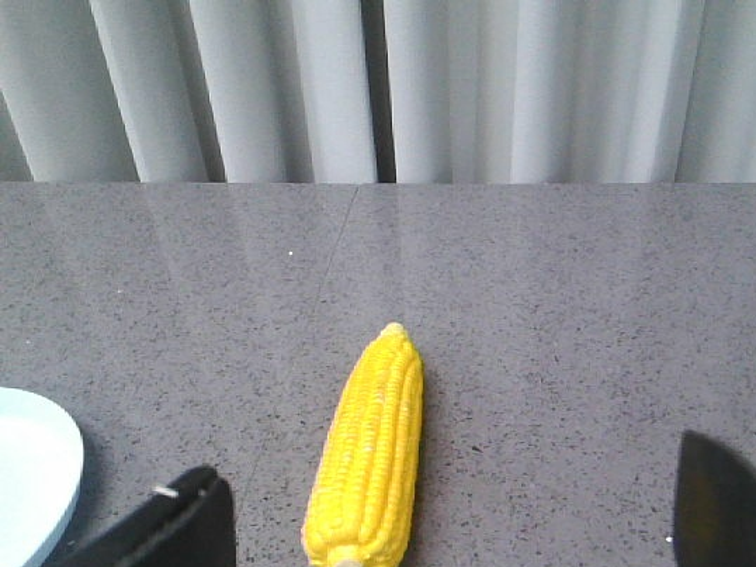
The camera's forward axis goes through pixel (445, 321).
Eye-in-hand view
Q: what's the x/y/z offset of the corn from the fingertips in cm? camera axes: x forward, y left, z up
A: (18.4, 4.1, -5.6)
